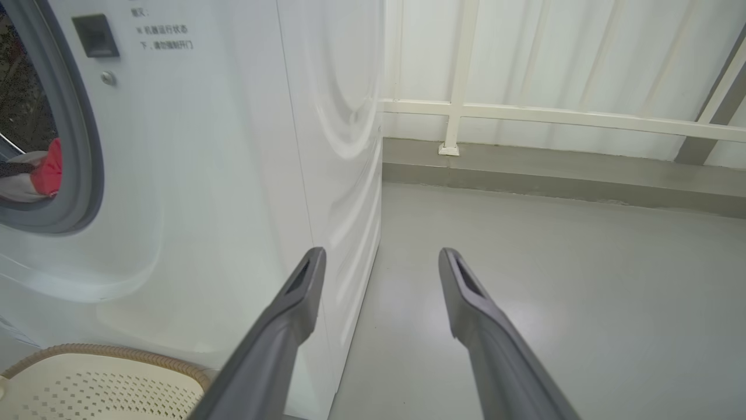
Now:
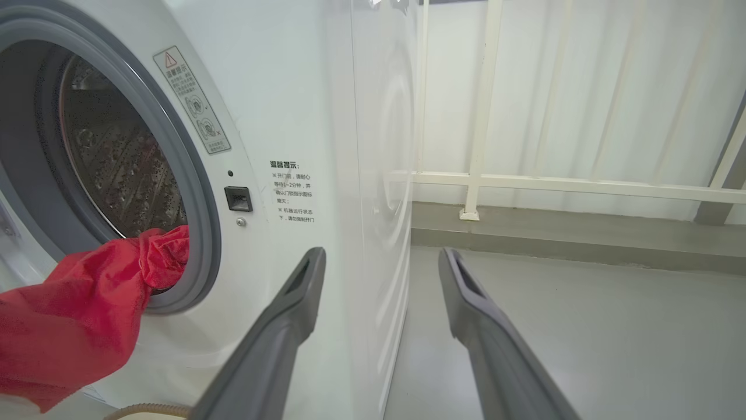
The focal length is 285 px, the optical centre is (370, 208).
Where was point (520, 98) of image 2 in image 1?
[511, 14]
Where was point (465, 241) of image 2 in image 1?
[443, 177]
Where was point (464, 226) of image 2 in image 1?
[442, 161]
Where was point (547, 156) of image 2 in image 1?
[535, 84]
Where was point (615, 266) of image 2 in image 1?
[594, 202]
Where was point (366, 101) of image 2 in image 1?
out of view
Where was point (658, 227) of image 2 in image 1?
[639, 165]
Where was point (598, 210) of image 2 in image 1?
[582, 147]
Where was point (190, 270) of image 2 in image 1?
[68, 169]
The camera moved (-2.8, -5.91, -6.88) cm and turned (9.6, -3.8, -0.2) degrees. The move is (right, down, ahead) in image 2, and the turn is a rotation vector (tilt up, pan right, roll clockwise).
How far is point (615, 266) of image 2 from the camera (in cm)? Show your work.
Match in image 1: (594, 202)
Lens distortion: too large to triangulate
Depth by eye ≈ 87.7 cm
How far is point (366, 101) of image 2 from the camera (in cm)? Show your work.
Match in image 1: out of view, so can't triangulate
Depth by eye ≈ 23.3 cm
